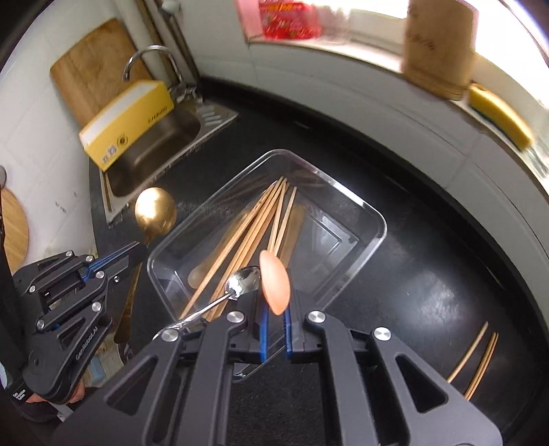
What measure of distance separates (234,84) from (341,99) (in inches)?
13.23

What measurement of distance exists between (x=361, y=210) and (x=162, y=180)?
38.5 cm

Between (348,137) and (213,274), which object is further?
(348,137)

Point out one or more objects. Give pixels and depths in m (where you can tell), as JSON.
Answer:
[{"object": "orange spoon", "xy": [275, 286]}, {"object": "silver spoon", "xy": [242, 278]}, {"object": "gold spoon", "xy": [155, 209], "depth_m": 0.152}, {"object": "clear plastic tray", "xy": [372, 220]}]

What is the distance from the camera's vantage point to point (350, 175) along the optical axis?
0.328 m

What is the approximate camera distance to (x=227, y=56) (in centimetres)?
40.3

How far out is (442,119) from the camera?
0.582 feet

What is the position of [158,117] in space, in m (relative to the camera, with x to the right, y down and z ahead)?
(-0.367, -0.338, 0.523)

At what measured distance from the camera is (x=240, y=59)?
38.7 cm

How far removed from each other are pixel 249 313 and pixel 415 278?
0.850 feet

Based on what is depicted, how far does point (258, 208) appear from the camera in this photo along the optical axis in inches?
12.25

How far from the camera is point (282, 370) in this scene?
216 millimetres

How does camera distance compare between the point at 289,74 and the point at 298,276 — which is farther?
the point at 289,74

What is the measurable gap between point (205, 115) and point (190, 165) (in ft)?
0.607

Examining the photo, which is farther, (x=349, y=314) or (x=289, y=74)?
(x=289, y=74)

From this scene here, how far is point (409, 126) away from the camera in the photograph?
229 millimetres

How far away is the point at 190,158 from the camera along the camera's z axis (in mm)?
409

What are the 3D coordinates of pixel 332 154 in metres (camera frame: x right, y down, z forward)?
(0.102, -0.127, 0.354)
